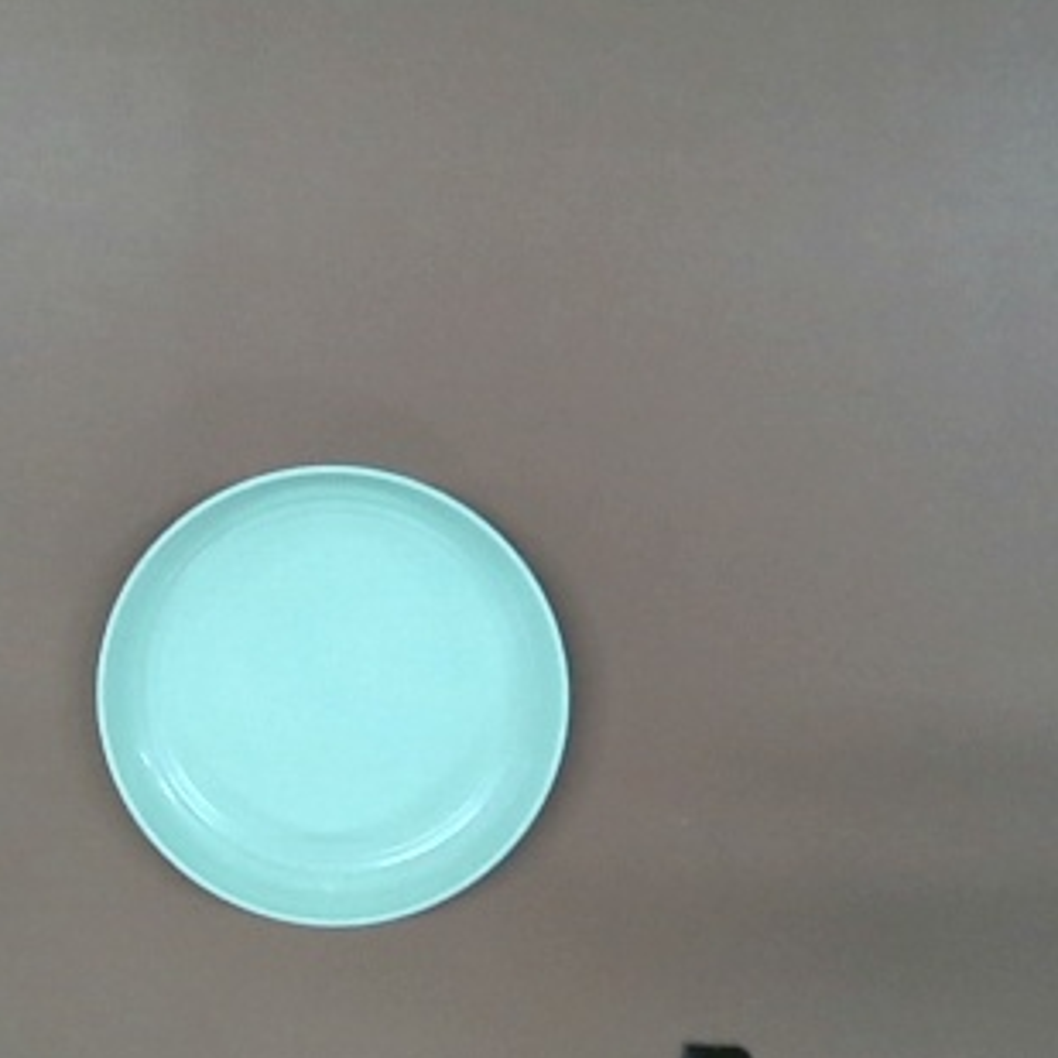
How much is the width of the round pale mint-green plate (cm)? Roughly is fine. 20 cm.
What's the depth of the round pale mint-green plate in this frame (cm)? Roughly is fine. 57 cm.
